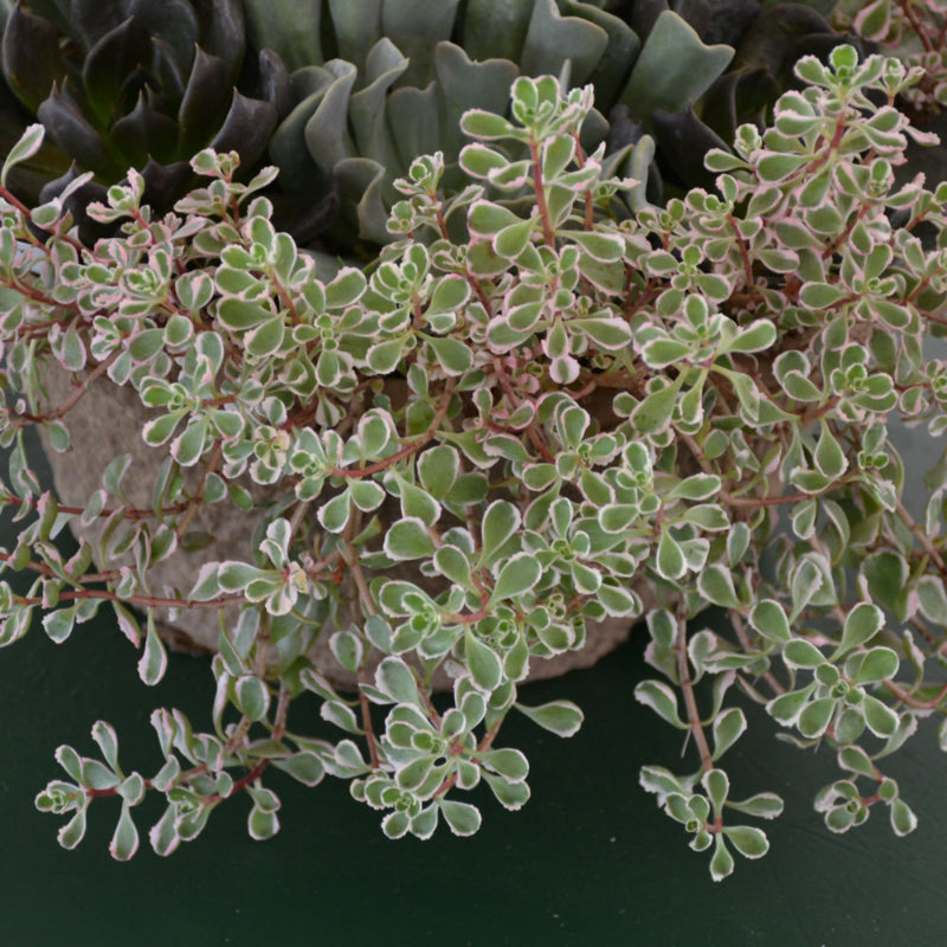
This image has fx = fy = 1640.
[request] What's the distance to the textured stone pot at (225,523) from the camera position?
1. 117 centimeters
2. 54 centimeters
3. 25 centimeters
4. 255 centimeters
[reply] 2
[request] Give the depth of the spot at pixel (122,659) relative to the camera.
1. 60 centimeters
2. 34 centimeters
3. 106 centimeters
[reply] 1
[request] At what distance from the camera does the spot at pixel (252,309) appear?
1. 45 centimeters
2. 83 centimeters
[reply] 1
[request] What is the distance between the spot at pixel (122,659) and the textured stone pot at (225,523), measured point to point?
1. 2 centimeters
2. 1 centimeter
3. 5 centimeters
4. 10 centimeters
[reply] 4
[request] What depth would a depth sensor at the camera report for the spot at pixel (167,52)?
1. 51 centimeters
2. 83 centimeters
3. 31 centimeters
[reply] 1
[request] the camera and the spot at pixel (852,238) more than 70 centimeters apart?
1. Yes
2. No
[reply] 2
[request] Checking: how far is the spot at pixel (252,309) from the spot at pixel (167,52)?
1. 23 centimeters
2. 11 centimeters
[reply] 2
